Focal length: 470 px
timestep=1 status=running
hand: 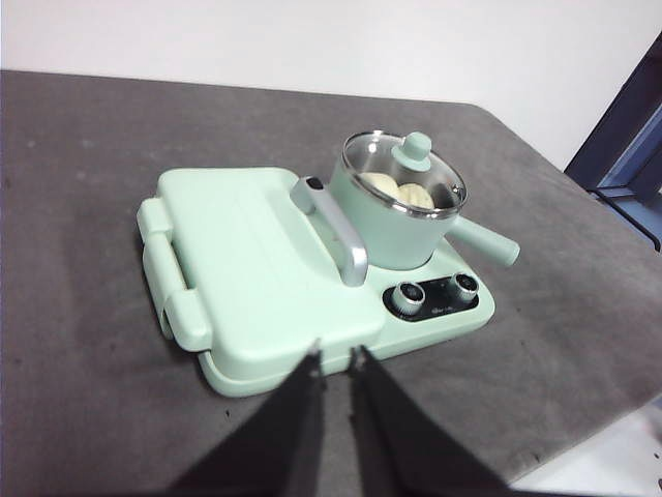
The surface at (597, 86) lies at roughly one hundred forty-three centimetres from the camera.
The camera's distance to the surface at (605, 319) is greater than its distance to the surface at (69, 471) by thirty-six centimetres.
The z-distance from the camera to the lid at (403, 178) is fifty-three centimetres.
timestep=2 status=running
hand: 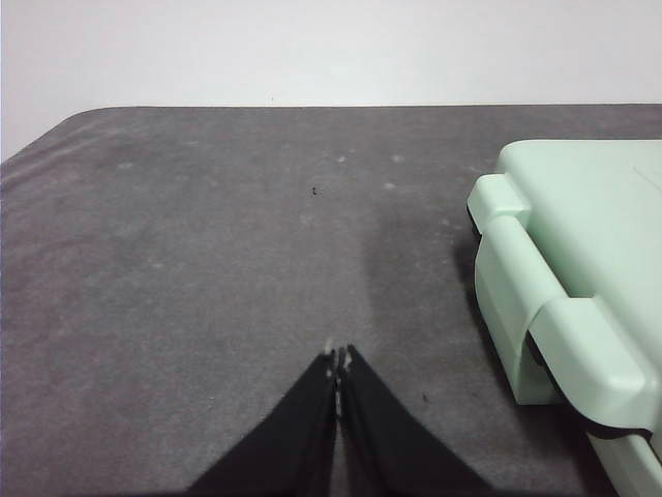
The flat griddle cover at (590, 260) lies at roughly twenty-two centimetres from the camera.
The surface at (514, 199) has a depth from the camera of twenty-eight centimetres.
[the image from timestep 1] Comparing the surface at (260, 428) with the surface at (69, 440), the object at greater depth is the surface at (69, 440).
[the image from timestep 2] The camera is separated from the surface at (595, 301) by twenty centimetres.
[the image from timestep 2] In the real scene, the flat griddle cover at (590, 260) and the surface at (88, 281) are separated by thirty-two centimetres, point to point.
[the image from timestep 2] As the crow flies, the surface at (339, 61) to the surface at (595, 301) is fifty-four centimetres.
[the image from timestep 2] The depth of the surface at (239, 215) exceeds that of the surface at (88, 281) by eight centimetres.
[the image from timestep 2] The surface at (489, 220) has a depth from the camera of twenty-seven centimetres.
